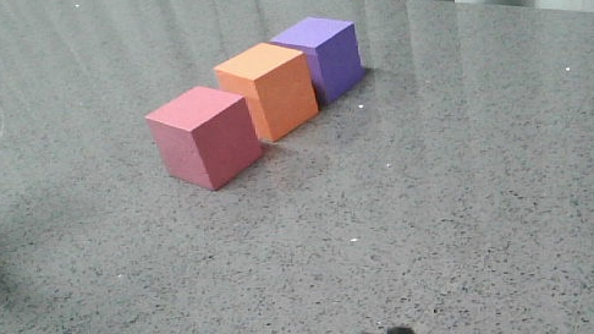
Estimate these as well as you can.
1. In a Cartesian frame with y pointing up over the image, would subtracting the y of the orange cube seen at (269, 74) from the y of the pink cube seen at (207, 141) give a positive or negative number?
negative
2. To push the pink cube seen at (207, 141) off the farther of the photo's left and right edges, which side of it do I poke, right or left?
left
